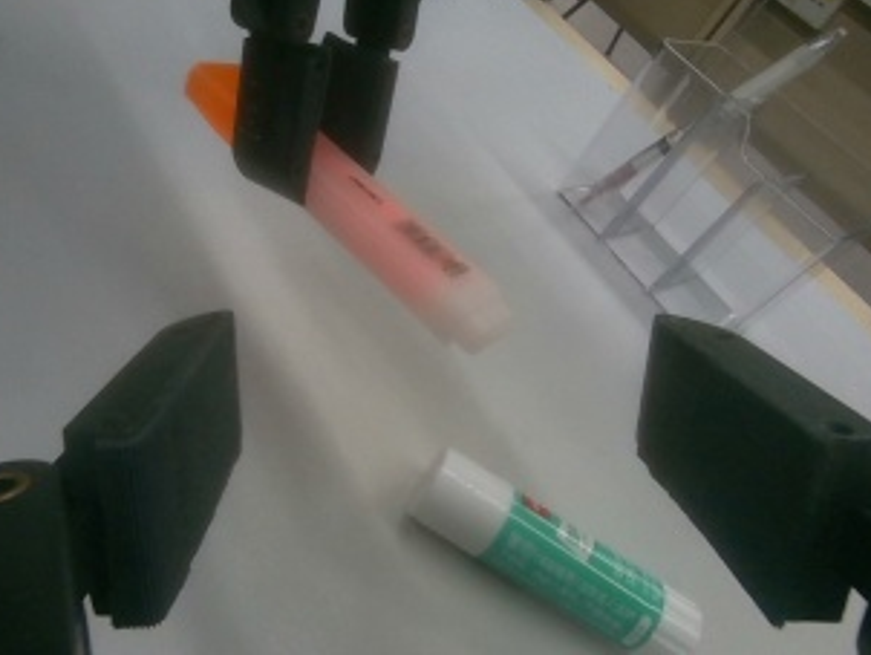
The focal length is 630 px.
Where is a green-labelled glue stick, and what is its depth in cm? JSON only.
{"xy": [471, 506], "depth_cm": 19.4}
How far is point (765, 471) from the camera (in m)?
0.074
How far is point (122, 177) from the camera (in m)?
0.260
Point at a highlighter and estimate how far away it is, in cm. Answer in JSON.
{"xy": [428, 272], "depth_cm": 16.2}
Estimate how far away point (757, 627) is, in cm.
23.4
